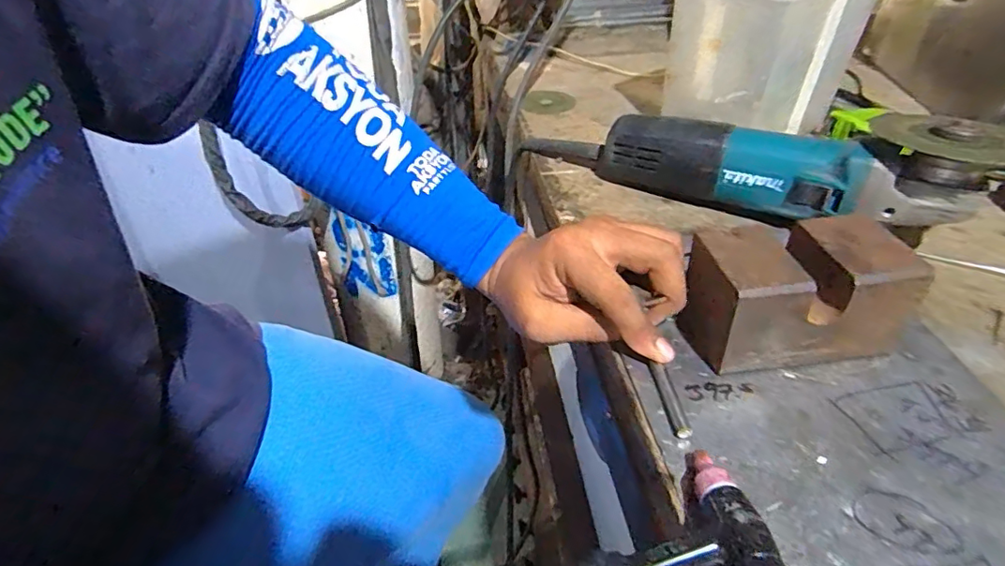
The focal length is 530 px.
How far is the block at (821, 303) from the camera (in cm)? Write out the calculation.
Opposite edges: (686, 305), (933, 280)
True size ≈ 14.8 cm
Apparent size = sqrt((933 - 686)^2 + (305 - 280)^2) = 248 px
Depth = focal length * true size / apparent size = 530 * 14.8 / 248 = 31.6 cm
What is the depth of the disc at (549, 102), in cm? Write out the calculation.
Opposite edges: (524, 102), (576, 102)
True size ≈ 6.3 cm
Apparent size = 576 - 524 = 52 px
Depth = focal length * true size / apparent size = 530 * 6.3 / 52 = 64.2 cm
